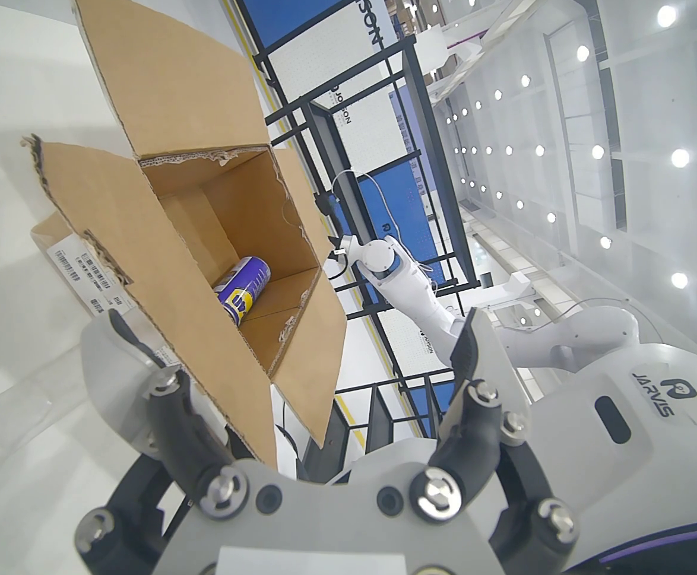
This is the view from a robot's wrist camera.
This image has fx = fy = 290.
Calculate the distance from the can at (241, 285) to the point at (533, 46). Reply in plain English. approx 5.67 m
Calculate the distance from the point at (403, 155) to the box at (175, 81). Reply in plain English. approx 2.99 m
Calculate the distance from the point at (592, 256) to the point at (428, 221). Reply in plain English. approx 3.14 m
